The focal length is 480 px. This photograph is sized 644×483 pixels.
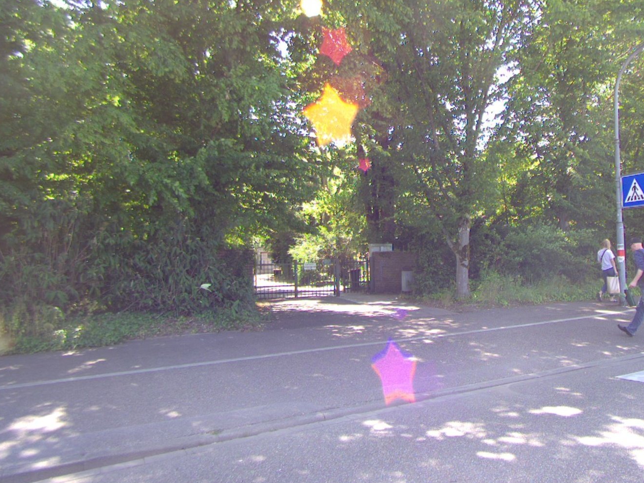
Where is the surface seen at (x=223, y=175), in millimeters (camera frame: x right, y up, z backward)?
(-2013, 1305, -10230)

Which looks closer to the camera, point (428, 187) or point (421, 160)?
point (428, 187)

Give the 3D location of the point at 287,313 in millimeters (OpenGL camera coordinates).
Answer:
(-715, -1520, -10670)

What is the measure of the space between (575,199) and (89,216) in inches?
512

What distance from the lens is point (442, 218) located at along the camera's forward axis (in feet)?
42.2

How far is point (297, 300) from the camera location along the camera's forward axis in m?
13.4

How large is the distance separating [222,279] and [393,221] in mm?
10629

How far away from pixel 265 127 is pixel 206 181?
1.57m

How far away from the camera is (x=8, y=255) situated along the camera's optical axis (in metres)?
9.02

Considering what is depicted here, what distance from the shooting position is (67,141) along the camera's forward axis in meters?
8.88

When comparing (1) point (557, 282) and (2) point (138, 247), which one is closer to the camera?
(2) point (138, 247)

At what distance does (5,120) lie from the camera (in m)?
9.61

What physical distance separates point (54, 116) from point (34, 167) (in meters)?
0.97

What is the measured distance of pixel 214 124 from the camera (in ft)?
32.5

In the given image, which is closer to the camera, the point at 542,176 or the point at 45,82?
the point at 45,82

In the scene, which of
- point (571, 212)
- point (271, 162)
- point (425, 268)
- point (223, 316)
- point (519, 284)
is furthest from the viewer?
point (571, 212)

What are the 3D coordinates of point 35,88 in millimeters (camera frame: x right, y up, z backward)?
(-5342, 2784, -9735)

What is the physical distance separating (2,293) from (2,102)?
345 centimetres

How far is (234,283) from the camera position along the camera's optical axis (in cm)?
1128

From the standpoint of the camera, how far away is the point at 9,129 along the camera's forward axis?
9883 millimetres

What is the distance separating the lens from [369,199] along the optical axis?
2243cm

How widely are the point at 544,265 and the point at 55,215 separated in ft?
39.3

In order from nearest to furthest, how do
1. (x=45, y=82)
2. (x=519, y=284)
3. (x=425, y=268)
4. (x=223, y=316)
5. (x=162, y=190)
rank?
(x=45, y=82), (x=162, y=190), (x=223, y=316), (x=519, y=284), (x=425, y=268)
